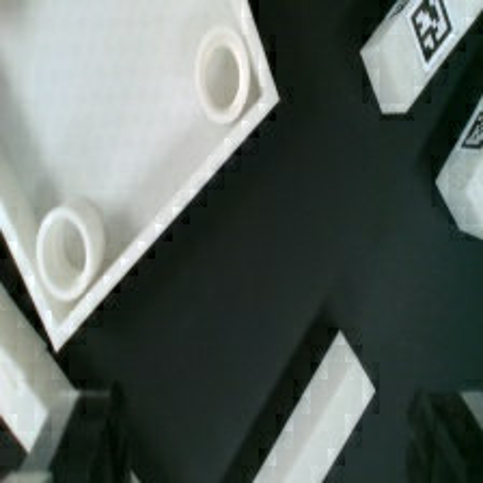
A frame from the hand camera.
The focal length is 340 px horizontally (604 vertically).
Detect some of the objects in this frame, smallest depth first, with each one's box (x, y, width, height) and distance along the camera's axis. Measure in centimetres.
white rectangular block: [360, 0, 123, 114]; 21.2 cm
white rectangular block: [0, 287, 73, 164]; 21.8 cm
white square tray: [0, 0, 278, 349]; 22.3 cm
white plastic ring: [196, 26, 54, 99]; 22.4 cm
white plastic ring: [37, 201, 69, 101]; 22.8 cm
white rectangular block: [436, 101, 47, 138]; 23.0 cm
white rectangular block: [254, 334, 121, 149]; 23.6 cm

